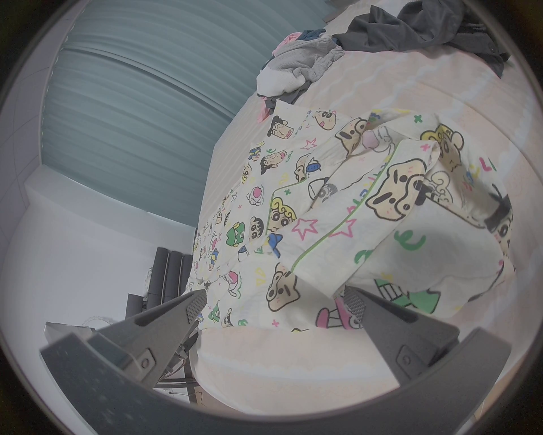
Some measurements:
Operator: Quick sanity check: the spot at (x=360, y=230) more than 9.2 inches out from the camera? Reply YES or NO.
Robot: NO.
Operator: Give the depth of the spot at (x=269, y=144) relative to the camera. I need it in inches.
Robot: 10.8
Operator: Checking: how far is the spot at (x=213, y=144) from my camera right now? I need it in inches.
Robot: 54.7
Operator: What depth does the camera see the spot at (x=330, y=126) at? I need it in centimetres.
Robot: 18.2
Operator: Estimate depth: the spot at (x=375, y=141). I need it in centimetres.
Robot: 11.8
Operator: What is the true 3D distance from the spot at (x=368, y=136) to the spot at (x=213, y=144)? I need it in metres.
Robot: 1.614
